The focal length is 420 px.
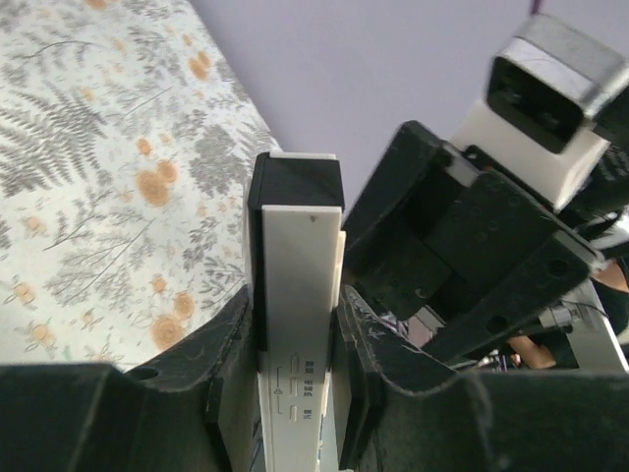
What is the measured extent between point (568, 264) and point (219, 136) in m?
0.576

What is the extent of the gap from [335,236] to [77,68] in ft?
1.588

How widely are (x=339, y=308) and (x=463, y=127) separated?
0.132 metres

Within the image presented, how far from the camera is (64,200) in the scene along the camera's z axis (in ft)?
1.270

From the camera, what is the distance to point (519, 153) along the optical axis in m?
0.190

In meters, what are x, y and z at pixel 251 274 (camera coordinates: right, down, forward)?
(-0.017, 0.010, 0.110)

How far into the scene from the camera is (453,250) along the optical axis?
20.4cm

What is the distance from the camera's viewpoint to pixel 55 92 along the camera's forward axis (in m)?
0.424

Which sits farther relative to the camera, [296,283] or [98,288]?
[98,288]

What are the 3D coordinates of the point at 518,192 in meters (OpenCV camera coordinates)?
(0.087, -0.019, 0.181)

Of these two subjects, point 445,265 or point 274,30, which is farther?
point 274,30

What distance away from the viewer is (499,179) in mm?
184

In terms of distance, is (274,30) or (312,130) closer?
(274,30)

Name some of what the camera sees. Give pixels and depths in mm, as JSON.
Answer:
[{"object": "remote control", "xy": [299, 257], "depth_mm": 106}]

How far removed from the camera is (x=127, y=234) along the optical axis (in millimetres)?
434

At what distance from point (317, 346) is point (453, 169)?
0.115 meters

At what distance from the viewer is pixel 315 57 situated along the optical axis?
76.0 centimetres

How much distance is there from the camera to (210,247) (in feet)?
1.775
